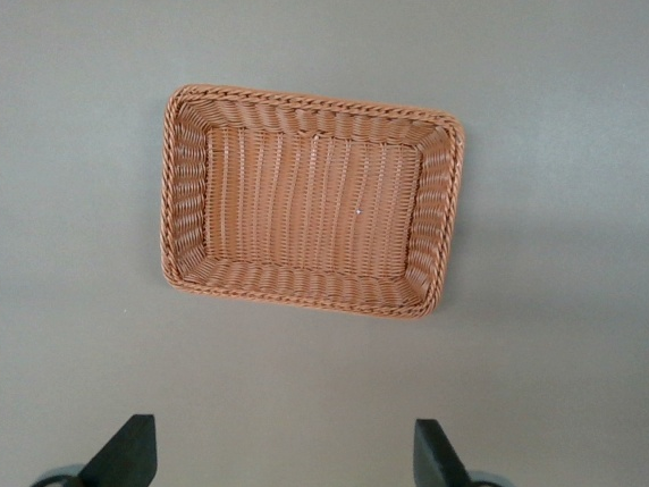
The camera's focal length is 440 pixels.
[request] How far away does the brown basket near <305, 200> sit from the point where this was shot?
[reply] around 57.3 cm
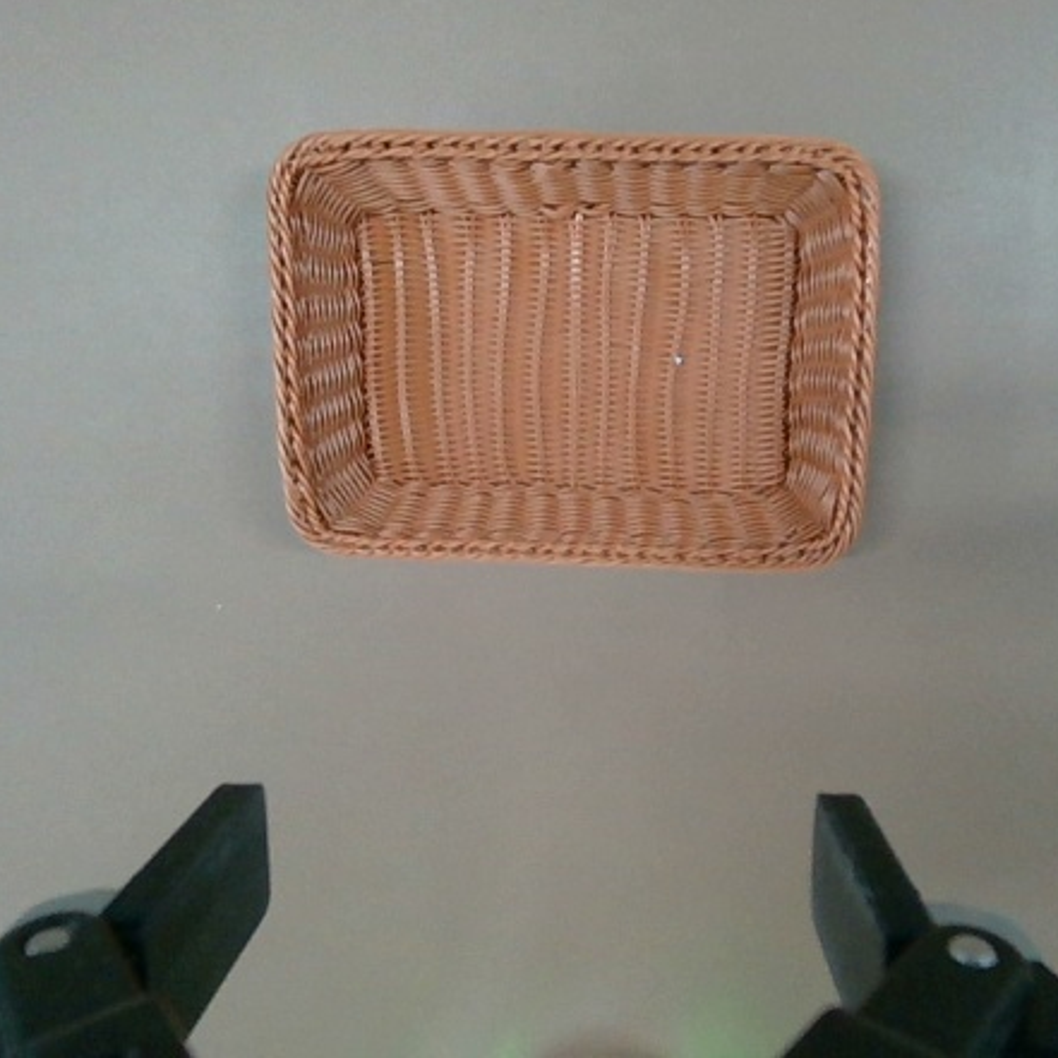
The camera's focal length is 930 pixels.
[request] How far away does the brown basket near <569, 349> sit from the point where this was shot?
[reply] around 59.3 cm
